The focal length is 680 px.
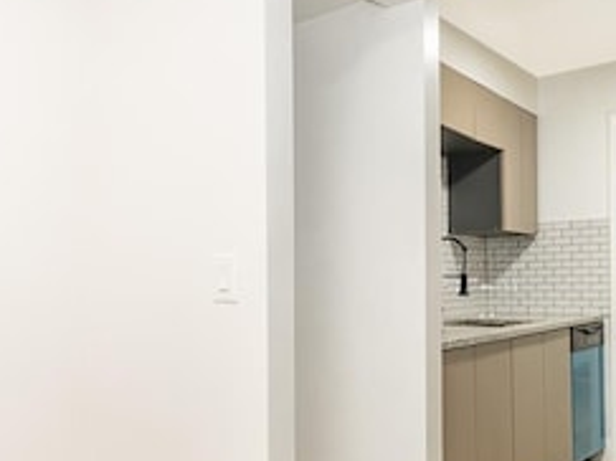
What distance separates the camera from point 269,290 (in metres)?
1.83

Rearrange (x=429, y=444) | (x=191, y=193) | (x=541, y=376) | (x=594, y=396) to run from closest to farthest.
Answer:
(x=191, y=193) → (x=429, y=444) → (x=541, y=376) → (x=594, y=396)

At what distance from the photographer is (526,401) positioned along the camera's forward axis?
3.61 metres

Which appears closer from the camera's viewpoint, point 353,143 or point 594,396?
point 353,143

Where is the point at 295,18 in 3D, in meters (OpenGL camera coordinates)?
(-0.09, 0.88, -2.96)

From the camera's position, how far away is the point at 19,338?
1920mm

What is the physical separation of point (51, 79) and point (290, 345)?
3.66 ft

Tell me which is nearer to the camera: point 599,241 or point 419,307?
point 419,307

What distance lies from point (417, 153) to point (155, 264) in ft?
3.59

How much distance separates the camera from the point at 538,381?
378 centimetres

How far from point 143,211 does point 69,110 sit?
0.44 m

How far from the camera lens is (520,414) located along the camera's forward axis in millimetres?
3548

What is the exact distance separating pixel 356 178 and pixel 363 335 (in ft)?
1.98

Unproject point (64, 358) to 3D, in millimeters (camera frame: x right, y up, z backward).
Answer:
(-785, -417, -2067)

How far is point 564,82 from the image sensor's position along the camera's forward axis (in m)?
5.11

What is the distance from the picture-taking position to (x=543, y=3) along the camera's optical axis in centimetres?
380

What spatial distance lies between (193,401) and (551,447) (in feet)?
8.44

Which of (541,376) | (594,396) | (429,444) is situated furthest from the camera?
(594,396)

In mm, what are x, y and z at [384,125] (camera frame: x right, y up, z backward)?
(240, 386, -2727)

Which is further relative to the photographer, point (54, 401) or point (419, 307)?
point (419, 307)

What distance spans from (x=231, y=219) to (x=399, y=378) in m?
1.08

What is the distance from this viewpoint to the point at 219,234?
1.91m

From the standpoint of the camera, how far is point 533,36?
4.25 meters
